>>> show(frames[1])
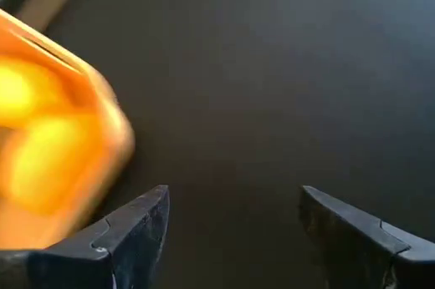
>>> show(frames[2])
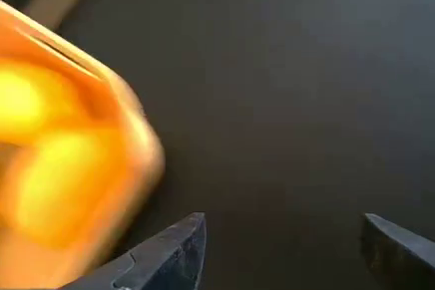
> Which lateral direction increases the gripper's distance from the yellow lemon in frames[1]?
Right
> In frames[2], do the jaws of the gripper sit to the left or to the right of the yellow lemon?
Right
